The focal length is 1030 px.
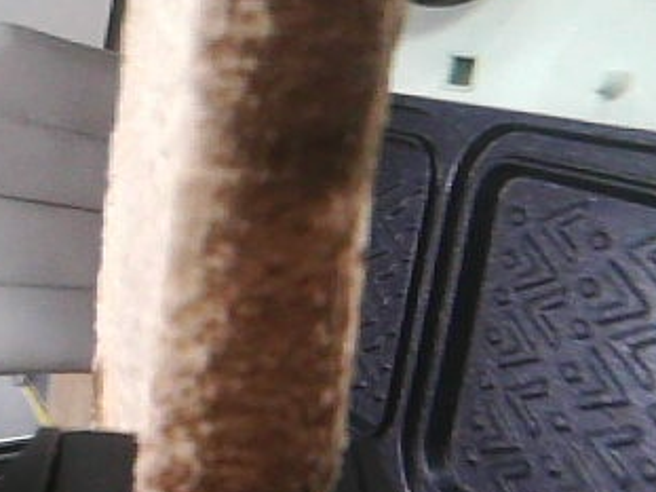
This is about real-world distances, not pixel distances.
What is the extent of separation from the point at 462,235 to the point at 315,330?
0.266 metres

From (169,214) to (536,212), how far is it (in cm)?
24.9

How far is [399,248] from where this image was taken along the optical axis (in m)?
0.376

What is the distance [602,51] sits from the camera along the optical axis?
0.976 feet

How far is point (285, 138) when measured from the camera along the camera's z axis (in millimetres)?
78

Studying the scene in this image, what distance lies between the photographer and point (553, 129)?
311mm

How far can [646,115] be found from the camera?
0.282m

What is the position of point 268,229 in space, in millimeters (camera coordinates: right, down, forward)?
(-5, -1, 80)

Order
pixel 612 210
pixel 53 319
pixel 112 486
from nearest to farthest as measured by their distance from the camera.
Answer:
pixel 112 486 → pixel 612 210 → pixel 53 319

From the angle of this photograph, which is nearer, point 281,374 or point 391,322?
point 281,374

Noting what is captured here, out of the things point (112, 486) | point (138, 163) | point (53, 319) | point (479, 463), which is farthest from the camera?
point (53, 319)

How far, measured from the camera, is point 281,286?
82 millimetres

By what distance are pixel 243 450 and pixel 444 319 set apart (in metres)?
0.270

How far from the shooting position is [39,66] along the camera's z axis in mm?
1346

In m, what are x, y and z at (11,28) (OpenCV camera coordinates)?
(-0.406, -0.280, 1.305)

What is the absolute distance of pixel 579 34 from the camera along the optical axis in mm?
306

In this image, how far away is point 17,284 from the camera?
1.480 meters

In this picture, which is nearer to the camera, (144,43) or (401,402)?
(144,43)

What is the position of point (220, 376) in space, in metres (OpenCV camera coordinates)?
(-0.009, 0.011, 0.083)

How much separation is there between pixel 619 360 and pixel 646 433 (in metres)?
0.021

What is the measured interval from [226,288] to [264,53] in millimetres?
18

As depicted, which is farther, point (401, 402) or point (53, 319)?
point (53, 319)

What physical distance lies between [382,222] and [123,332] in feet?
0.848
